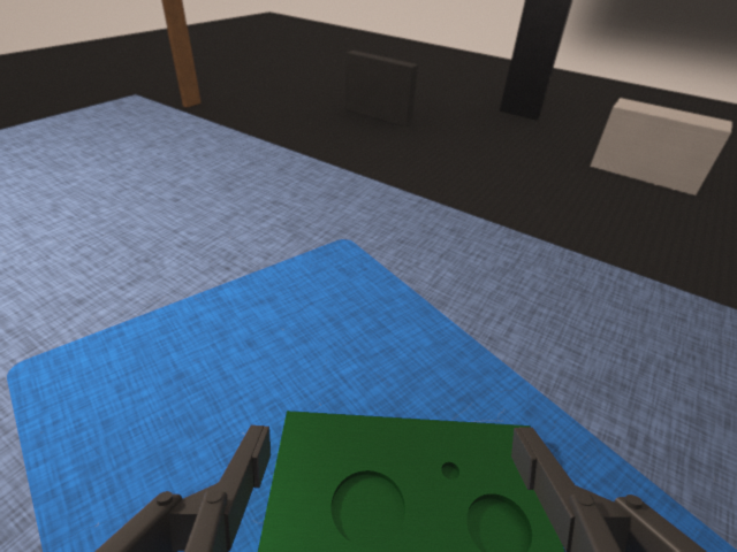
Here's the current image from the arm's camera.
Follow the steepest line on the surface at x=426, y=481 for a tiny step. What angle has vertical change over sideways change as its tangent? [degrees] 0°
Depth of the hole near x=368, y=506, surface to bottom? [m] 0.005 m
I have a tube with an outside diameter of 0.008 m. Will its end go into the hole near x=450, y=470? yes
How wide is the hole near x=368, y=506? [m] 0.043 m
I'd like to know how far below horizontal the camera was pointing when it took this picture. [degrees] 39°
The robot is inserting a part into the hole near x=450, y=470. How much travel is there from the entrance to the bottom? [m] 0.005 m
